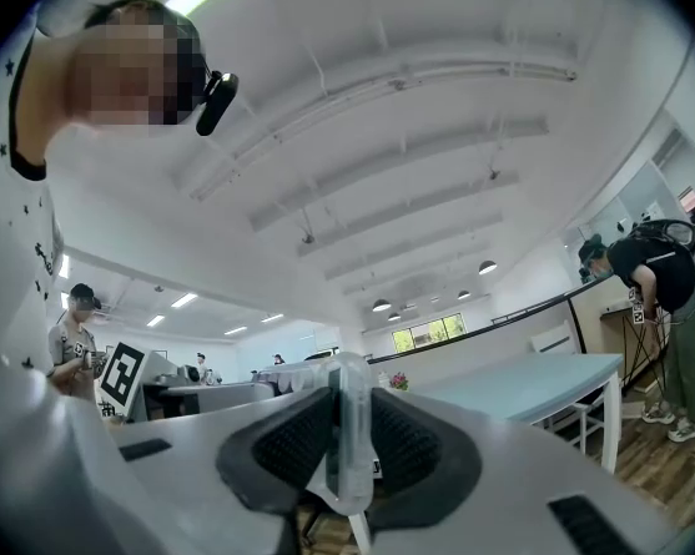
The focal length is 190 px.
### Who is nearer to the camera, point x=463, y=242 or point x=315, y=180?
Point x=315, y=180.

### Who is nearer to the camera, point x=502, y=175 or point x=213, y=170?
Point x=213, y=170.

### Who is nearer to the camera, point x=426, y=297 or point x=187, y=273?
Point x=187, y=273.

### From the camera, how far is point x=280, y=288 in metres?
3.55 m.

